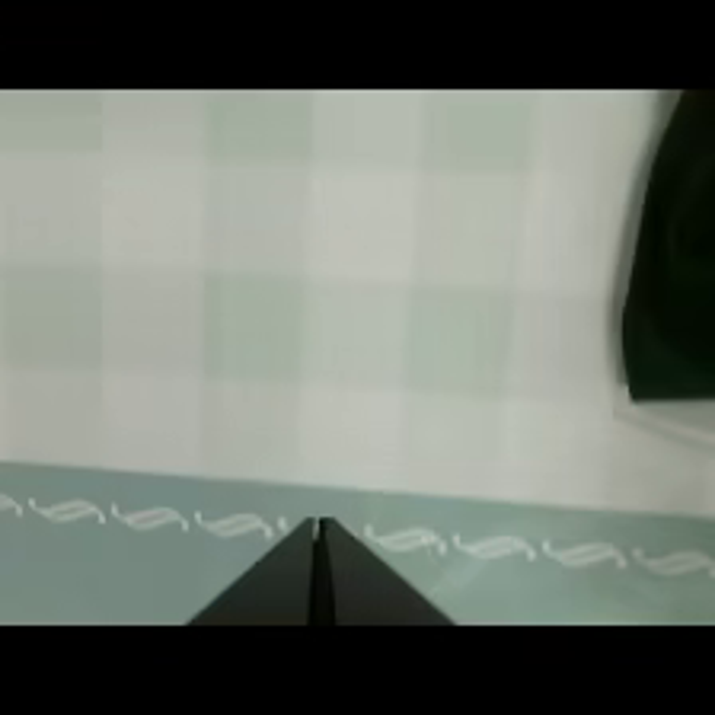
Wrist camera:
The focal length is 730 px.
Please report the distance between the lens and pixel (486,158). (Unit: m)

0.281 meters.

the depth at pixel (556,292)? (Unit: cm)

28.9 centimeters.

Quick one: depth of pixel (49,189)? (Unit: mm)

291 millimeters.

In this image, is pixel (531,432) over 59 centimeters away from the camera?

No.

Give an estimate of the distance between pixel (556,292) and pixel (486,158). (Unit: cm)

5.9 centimeters.

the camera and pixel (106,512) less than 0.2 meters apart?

No.

